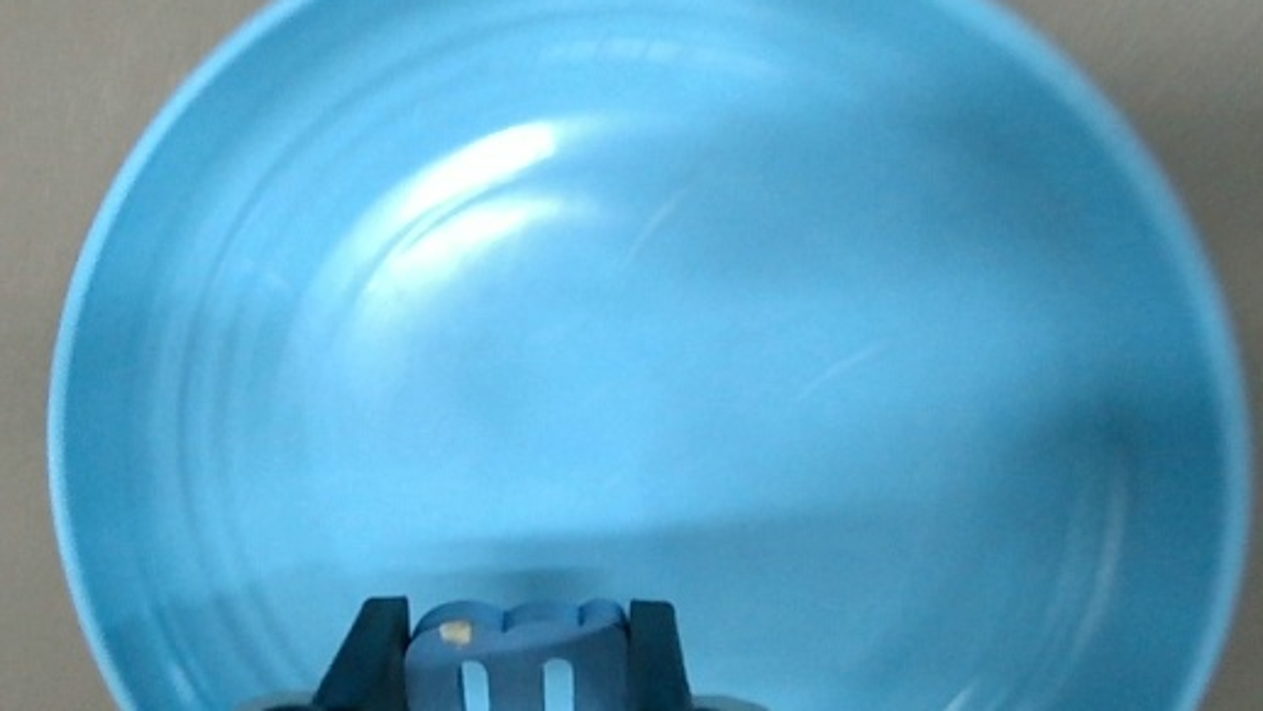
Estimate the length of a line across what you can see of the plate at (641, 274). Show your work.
Physical span ~ 18.9 cm
Opposite edges: (73, 280), (1247, 420)
Span in pixels = sqrt((1247 - 73)**2 + (420 - 280)**2) = 1182 px
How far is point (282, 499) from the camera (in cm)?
18.7
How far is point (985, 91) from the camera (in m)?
0.145
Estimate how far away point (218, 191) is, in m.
0.169
